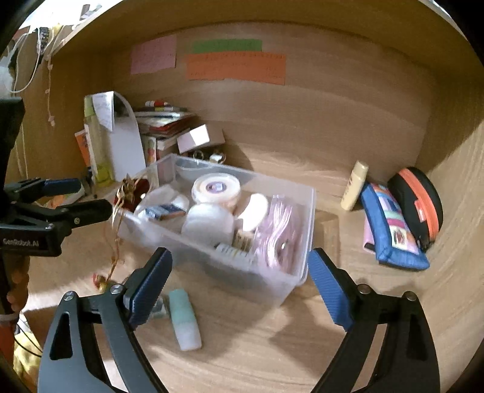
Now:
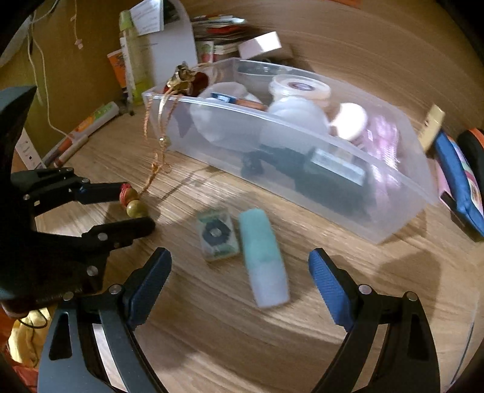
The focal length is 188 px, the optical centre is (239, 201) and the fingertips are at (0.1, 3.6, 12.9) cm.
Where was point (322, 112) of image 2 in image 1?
[226, 213]
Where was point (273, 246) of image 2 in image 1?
[190, 313]
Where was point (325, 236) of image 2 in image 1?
[231, 305]
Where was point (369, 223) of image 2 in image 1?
[263, 295]
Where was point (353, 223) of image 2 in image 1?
[252, 295]
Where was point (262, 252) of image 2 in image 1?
[183, 316]
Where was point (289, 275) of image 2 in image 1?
[202, 331]
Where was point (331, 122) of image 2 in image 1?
[239, 215]
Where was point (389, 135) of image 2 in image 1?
[280, 224]
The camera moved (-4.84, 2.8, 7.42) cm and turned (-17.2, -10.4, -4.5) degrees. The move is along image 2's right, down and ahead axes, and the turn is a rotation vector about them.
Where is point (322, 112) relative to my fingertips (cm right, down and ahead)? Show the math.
Match in image 1: (226, 213)
Lens distortion: too large to triangulate
Estimated depth ≈ 14.0 cm
Right of the camera ≈ 7.3 cm
Down from the camera ≈ -7.9 cm
From the fingertips = (right, down, depth) − fingertips = (7.3, -7.9, 14.0) − (0.1, 3.6, 12.9) = (7.2, -11.5, 1.1) cm
If I closed now, would that point be between the fingertips? no
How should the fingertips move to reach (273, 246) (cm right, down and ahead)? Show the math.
Match in image 1: (190, 313)
Lens distortion: too large to triangulate
Estimated depth ≈ 12.1 cm
Right of the camera ≈ 2.3 cm
Down from the camera ≈ 3.0 cm
From the fingertips = (right, down, depth) − fingertips = (2.3, 3.0, 12.1) − (0.1, 3.6, 12.9) = (2.2, -0.6, -0.8) cm
If I closed now, would that point be between the fingertips? maybe
